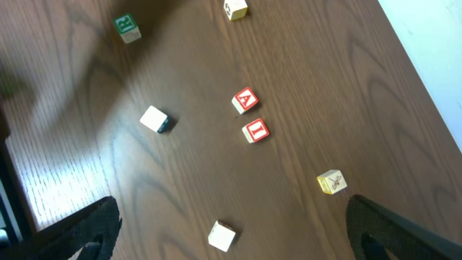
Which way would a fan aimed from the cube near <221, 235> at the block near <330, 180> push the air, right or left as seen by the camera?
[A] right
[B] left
[A] right
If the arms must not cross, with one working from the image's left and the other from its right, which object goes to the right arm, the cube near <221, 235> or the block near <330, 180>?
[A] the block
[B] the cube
[A] the block
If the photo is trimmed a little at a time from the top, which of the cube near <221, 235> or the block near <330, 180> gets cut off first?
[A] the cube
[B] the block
[B] the block
